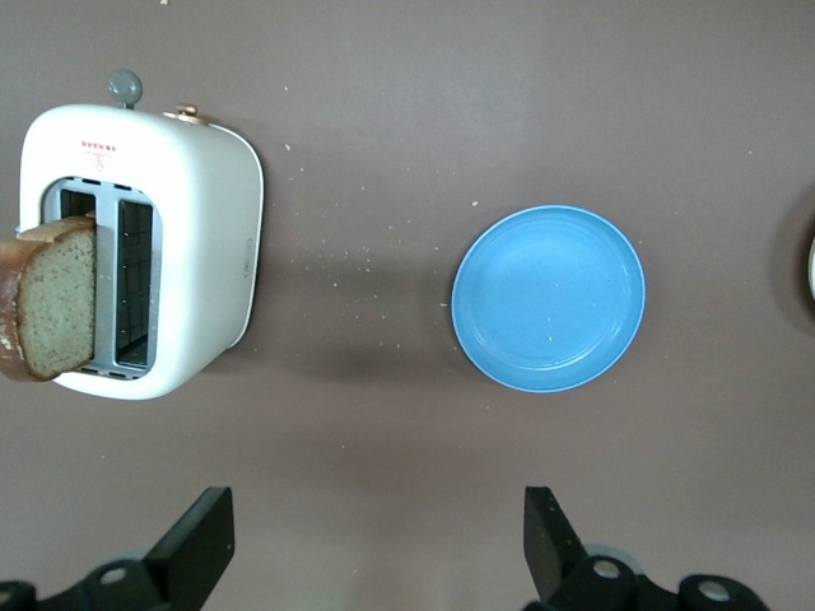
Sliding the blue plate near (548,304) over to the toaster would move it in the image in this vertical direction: up.
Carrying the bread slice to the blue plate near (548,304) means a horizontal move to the right in the frame.
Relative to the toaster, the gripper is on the right.
